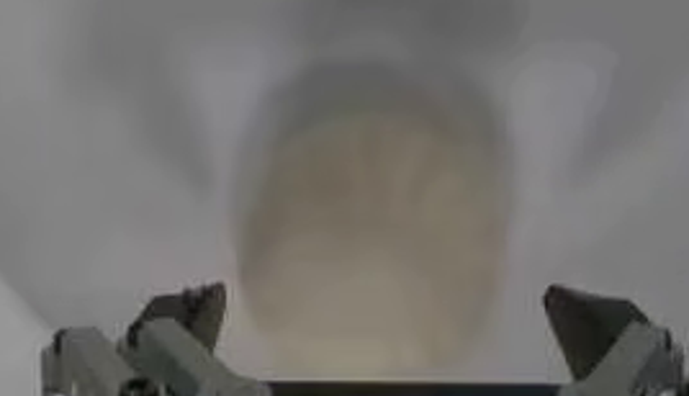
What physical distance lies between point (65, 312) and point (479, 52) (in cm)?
15.4

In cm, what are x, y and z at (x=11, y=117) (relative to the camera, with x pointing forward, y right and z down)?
(25.6, -10.2, -2.5)

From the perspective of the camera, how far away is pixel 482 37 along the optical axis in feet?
0.880

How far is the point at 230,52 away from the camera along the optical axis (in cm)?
26.1

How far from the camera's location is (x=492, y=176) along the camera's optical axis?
0.274 metres

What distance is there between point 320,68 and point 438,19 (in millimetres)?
41

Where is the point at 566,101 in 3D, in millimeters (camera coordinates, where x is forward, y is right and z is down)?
(273, 73, -32)

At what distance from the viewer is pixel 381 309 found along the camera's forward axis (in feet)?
0.905

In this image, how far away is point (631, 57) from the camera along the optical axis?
0.273 m

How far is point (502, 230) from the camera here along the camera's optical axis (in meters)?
0.277

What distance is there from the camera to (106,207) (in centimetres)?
26.4

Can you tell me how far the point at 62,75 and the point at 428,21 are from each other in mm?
115

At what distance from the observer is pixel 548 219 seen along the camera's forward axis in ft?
0.912

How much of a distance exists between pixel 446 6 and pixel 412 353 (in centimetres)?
11.2

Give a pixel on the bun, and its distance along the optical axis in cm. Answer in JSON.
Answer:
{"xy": [371, 217], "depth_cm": 27.2}
